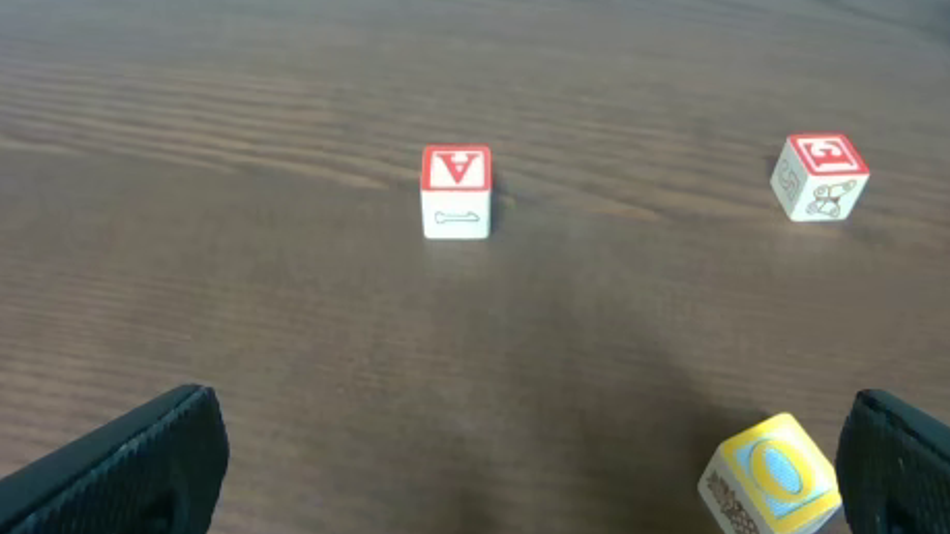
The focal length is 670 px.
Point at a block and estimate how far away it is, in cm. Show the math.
Position in the image: (766, 485)
Endpoints: (716, 521), (821, 454)
Span in pixels = √((821 - 716)² + (521 - 454)²) = 125 px
Real span ≈ 4.0 cm
Depth = focal length × real span / span in pixels = 670 × 4.0 / 125 = 21.4 cm
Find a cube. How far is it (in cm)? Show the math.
Position in the image: (454, 166)
Endpoints: (456, 145), (456, 239)
Span in pixels = 239 - 145 = 94 px
Real span ≈ 4.2 cm
Depth = focal length × real span / span in pixels = 670 × 4.2 / 94 = 29.9 cm
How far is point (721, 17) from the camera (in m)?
0.47
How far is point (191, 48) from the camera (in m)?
0.41
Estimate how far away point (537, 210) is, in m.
0.32
